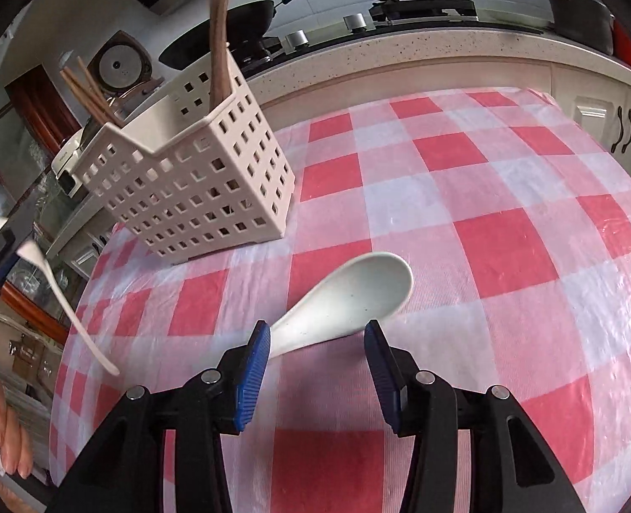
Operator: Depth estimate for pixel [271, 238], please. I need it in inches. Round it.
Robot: 8
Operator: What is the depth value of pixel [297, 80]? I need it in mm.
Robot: 280
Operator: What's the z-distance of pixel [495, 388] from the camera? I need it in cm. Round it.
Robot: 6
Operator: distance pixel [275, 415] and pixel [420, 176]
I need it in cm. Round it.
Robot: 19
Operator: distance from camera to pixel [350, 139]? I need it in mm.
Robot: 263
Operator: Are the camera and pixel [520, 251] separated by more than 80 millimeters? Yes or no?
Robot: yes
